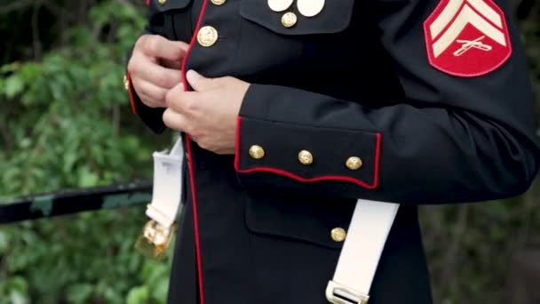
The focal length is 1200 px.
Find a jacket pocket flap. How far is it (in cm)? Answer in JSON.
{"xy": [297, 217], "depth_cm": 136.9}
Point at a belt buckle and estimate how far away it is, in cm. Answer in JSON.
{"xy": [154, 240], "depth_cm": 162.2}
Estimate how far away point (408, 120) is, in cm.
128.1
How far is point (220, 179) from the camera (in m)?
1.41
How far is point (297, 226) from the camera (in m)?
1.37
